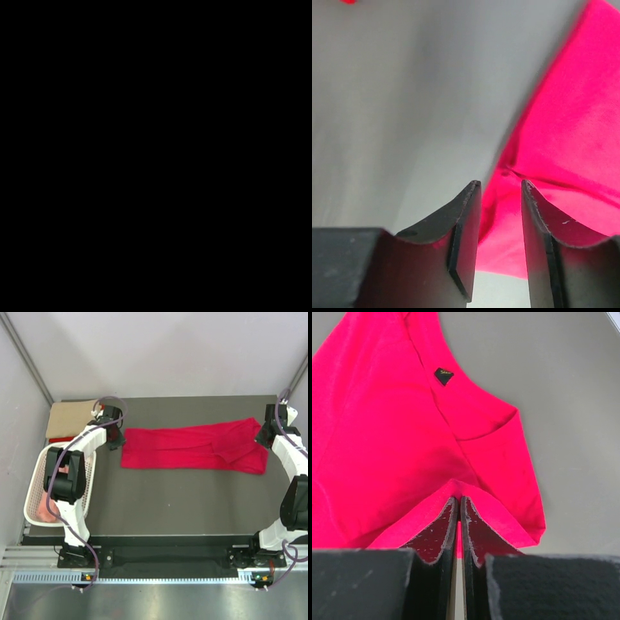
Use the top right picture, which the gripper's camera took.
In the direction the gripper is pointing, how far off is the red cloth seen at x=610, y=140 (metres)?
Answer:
Roughly 0.053m
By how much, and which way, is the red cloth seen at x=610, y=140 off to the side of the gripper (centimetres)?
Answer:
8.6cm right
